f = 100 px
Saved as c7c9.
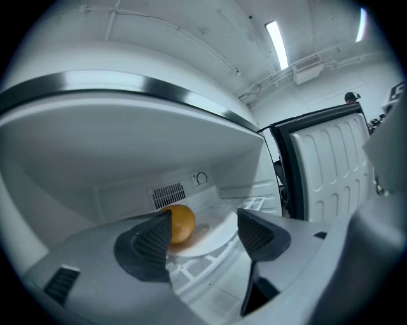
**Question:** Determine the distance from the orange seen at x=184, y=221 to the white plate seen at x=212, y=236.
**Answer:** 5.2 centimetres

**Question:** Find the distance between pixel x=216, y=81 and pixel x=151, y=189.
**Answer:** 248.5 centimetres

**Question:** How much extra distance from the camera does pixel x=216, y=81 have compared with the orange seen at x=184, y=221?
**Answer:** 162.7 centimetres

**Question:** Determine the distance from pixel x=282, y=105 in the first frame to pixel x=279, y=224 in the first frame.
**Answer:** 355.8 centimetres

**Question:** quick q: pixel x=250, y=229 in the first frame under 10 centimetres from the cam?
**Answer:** Yes

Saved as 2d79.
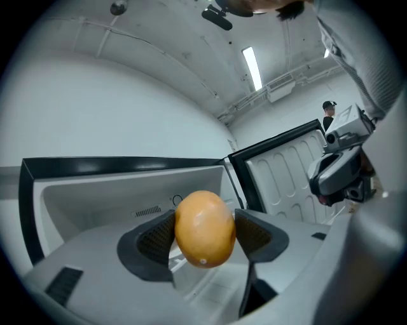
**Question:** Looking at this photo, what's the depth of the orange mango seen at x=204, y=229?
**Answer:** 8.1 centimetres

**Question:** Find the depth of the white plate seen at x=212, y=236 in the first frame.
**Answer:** 13.4 centimetres

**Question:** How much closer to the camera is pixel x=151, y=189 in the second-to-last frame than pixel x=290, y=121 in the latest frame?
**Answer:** 201.5 centimetres

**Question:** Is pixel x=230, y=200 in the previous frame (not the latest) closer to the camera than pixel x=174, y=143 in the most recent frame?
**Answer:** Yes

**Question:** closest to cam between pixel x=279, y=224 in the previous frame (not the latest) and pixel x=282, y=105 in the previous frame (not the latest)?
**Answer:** Pixel x=279, y=224 in the previous frame (not the latest)

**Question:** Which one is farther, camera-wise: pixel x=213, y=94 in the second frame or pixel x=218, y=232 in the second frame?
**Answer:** Pixel x=213, y=94 in the second frame

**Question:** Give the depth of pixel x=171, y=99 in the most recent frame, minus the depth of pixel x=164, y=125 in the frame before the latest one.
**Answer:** 128.2 centimetres

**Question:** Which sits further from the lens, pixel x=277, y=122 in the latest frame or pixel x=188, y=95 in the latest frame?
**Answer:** Pixel x=277, y=122 in the latest frame

